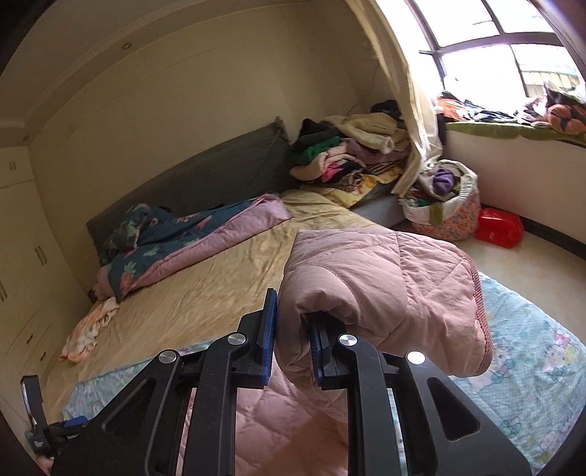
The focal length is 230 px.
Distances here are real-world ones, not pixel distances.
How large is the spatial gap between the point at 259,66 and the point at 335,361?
249.7 cm

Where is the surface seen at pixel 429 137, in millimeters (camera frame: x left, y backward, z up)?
(-988, -1260, 733)

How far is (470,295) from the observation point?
118 mm

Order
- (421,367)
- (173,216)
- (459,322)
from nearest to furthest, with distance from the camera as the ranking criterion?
(421,367)
(459,322)
(173,216)

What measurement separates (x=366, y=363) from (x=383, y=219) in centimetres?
154.2

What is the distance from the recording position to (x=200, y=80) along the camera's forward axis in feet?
5.479

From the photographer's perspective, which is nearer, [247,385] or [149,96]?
[247,385]

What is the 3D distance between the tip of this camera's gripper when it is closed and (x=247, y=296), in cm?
59.3

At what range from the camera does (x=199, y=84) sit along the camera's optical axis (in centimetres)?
167.8

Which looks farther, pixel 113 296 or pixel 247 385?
pixel 113 296

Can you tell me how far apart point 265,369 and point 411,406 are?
0.161 ft

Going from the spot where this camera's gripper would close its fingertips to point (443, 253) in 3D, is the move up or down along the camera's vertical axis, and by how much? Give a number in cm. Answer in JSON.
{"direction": "up", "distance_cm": 2.6}

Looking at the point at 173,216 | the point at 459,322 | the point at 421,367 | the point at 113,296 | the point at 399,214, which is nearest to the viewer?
the point at 421,367

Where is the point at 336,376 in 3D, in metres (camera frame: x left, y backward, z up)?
(-0.015, -0.062, -0.044)

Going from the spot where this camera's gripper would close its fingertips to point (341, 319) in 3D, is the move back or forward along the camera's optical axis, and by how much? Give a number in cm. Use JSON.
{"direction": "back", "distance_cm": 3.8}

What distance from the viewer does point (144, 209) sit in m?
1.274

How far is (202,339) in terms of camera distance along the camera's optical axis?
551mm

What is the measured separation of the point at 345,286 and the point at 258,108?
88.34 inches

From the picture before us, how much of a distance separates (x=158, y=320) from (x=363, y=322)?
88.6cm

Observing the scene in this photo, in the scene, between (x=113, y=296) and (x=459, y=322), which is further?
(x=113, y=296)

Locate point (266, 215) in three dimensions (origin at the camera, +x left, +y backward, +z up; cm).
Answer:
(13.3, -119.3, 13.4)

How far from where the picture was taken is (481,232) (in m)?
1.030

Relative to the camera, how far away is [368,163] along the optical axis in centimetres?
146.9

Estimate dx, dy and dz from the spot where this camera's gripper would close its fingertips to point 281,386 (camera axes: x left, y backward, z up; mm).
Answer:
(17, -198, -214)

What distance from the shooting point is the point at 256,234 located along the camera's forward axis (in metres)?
1.170

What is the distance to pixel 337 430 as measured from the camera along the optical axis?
0.725ft

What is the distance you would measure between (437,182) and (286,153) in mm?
1244
